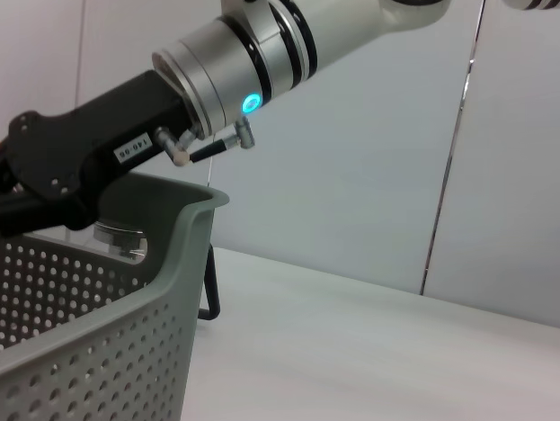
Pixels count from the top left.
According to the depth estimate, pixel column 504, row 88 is 782 millimeters from the camera.
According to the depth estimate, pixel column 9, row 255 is 409 millimeters from the camera.
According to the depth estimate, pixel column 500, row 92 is 784 millimeters from the camera.
